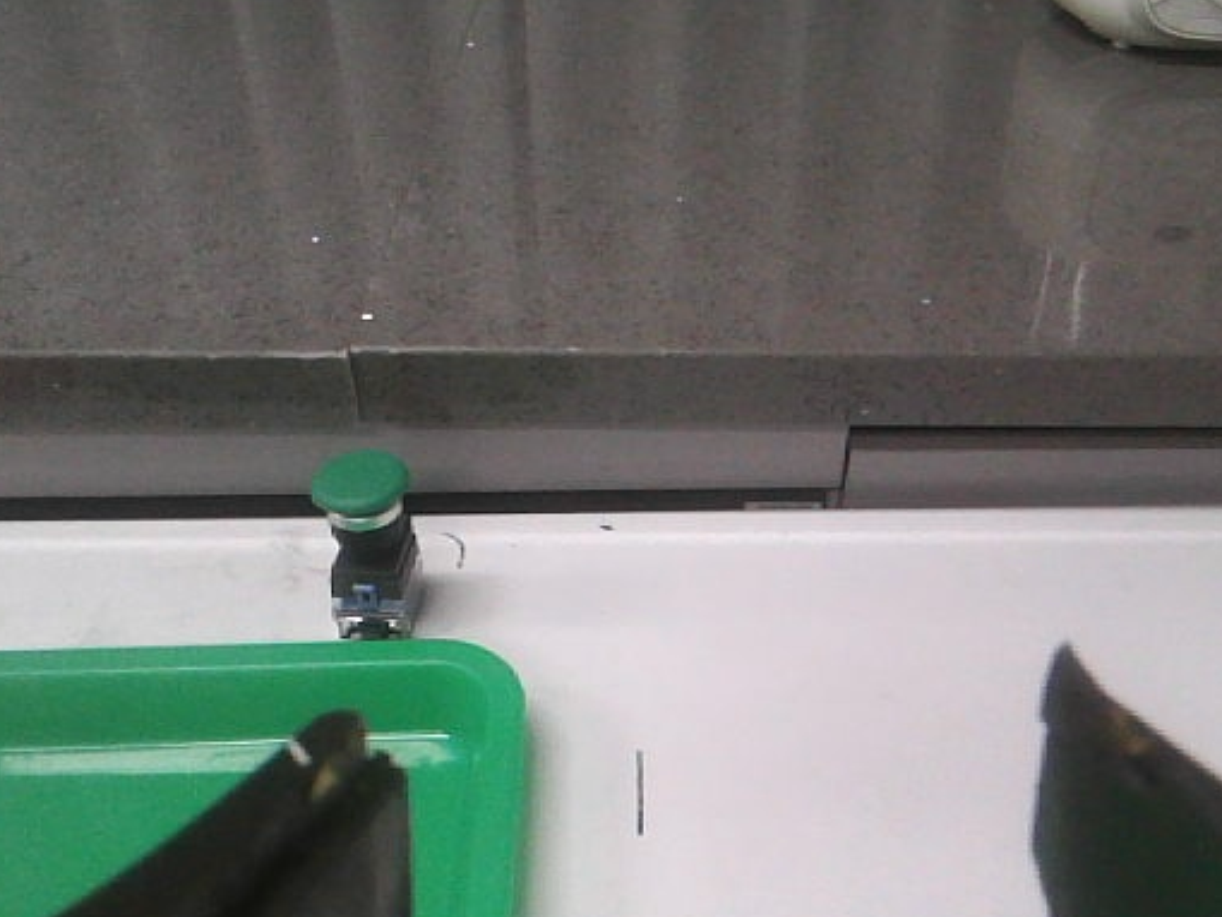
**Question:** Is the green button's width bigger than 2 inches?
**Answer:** No.

